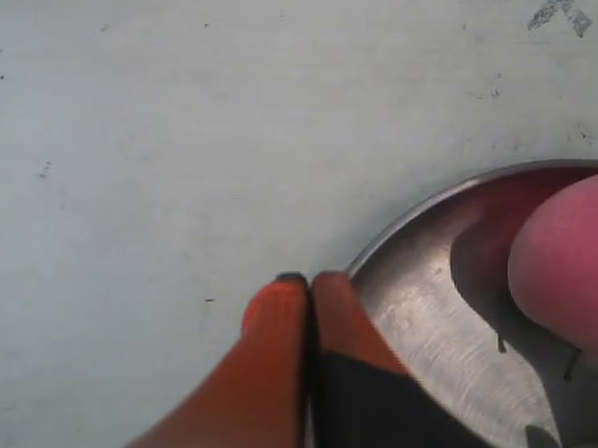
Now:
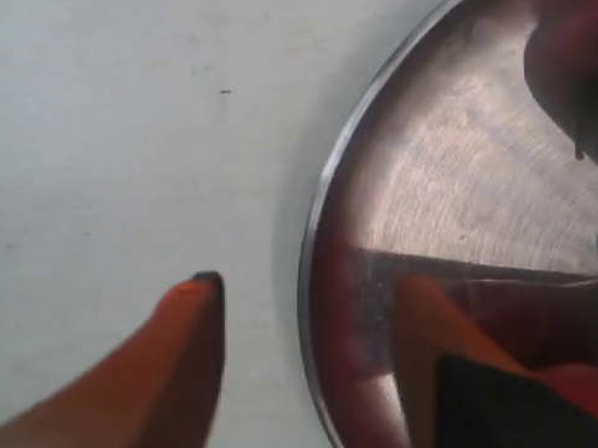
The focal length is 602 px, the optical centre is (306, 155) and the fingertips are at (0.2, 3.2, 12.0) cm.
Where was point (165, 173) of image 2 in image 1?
[153, 370]
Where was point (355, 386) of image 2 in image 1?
out of view
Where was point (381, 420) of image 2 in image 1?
out of view
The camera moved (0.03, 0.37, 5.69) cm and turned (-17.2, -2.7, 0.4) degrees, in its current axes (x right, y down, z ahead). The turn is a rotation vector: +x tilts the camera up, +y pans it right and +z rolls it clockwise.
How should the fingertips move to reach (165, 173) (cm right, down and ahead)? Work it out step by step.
Match in image 1: (153, 370)
Lens distortion: small, but the parallax is too slight for a reliable depth
Estimated depth ≈ 21.4 cm
Right of the camera = (x - centre x) * depth / focal length = (165 - 306) * 21.4 / 602 = -5.0 cm
Down from the camera = (y - centre y) * depth / focal length = (173 - 155) * 21.4 / 602 = 0.6 cm
Offset = (right, down, depth) - fingertips = (-5.0, 0.6, 21.4) - (0.2, 3.2, 12.0) = (-5.2, -2.6, 9.4) cm
Between the fingers? no
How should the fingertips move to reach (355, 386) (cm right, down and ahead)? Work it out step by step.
Match in image 1: out of view, so can't triangulate
Estimated depth ≈ 23.1 cm
Right of the camera = (x - centre x) * depth / focal length = (355 - 306) * 23.1 / 602 = 1.9 cm
Down from the camera = (y - centre y) * depth / focal length = (386 - 155) * 23.1 / 602 = 8.9 cm
Offset = (right, down, depth) - fingertips = (1.9, 8.9, 23.1) - (0.2, 3.2, 12.0) = (1.7, 5.7, 11.1) cm
Between the fingers? no
